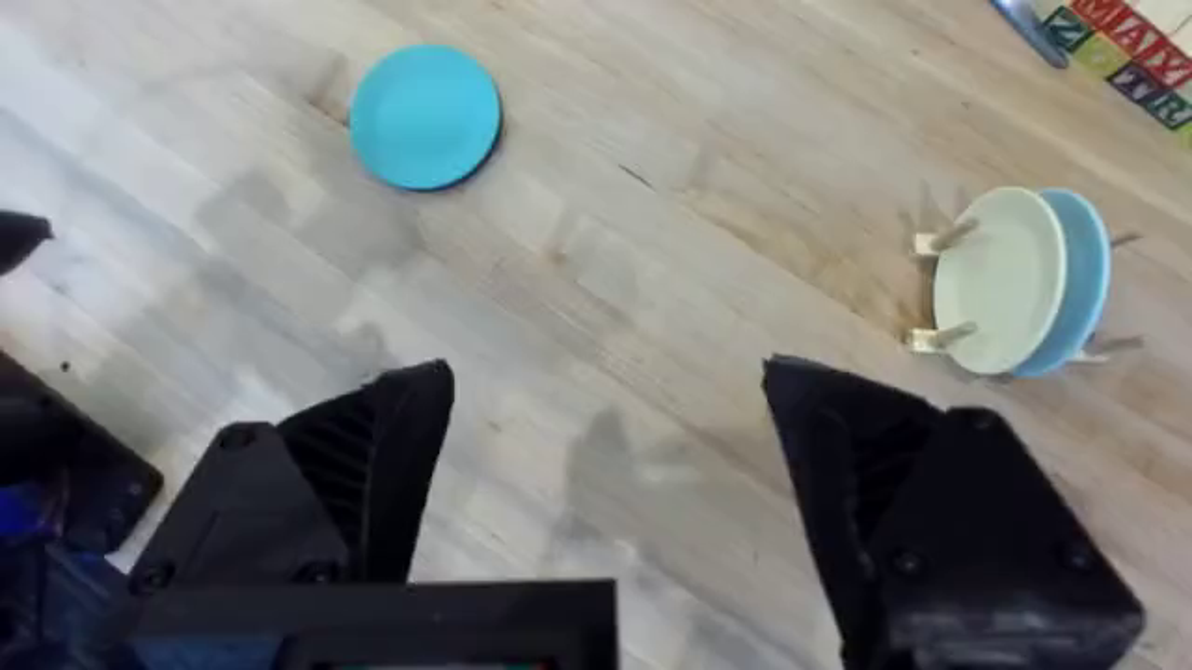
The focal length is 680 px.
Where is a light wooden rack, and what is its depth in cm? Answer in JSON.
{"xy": [926, 341], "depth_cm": 46.4}
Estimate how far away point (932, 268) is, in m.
0.486
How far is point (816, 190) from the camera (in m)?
0.498
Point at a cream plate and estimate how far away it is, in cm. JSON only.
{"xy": [997, 280], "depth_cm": 41.1}
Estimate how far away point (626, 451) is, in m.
0.482
